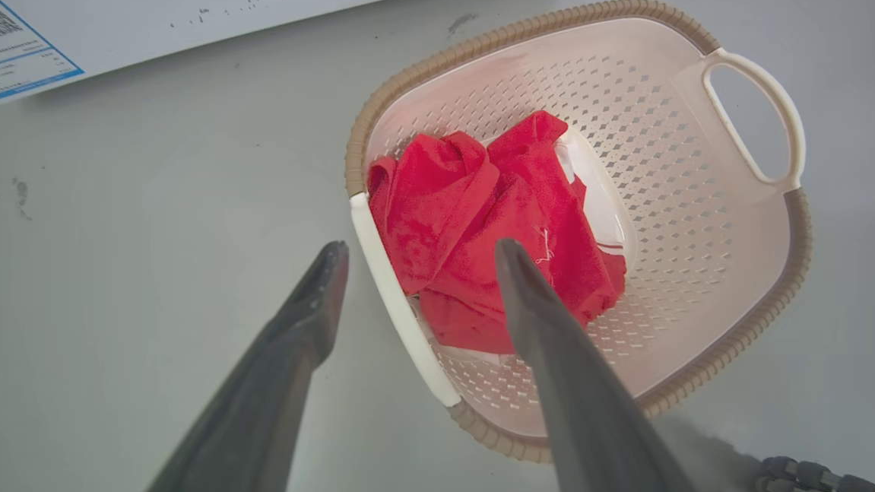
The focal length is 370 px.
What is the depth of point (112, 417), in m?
0.293
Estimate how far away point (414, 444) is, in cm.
33.1
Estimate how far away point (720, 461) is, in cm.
37.1
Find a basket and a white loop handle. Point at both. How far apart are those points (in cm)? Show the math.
Basket: pixel (607, 65), depth ≈ 32.4 cm
White loop handle: pixel (719, 58), depth ≈ 27.4 cm
Offset in the image plane ≈ 6.5 cm
Depth offset = 32.4 − 27.4 = 5.0 cm
Distance = √(offset in the image plane² + depth offset²) = √(6.5² + 5.0²) = 8.2 cm
